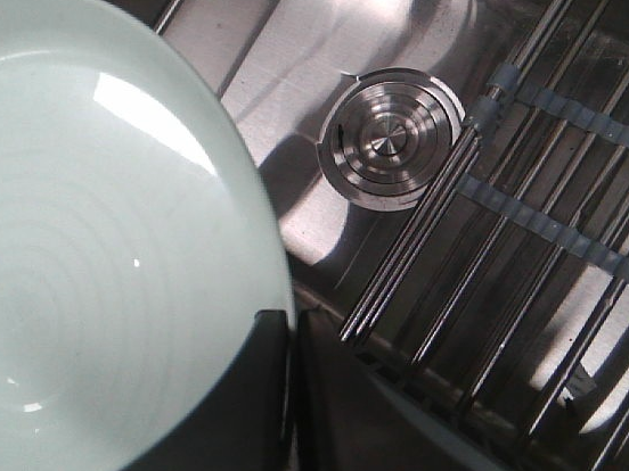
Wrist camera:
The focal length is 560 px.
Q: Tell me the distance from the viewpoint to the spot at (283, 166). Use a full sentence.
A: From where the picture was taken, the spot at (283, 166) is about 55.0 cm away.
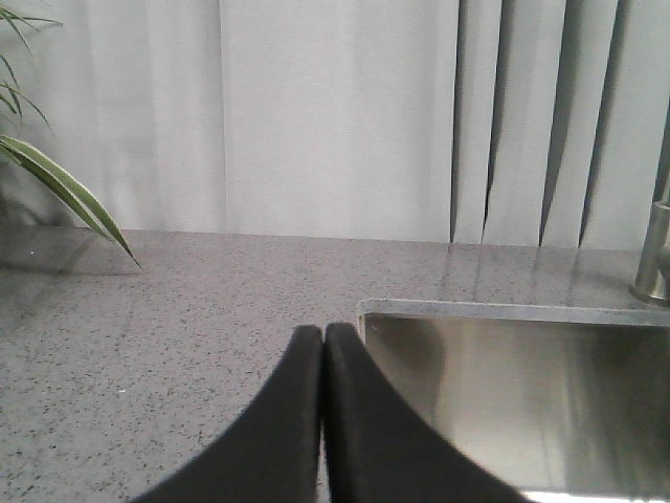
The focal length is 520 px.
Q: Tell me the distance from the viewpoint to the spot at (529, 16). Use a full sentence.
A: From where the picture was taken, the spot at (529, 16) is about 52.6 cm away.
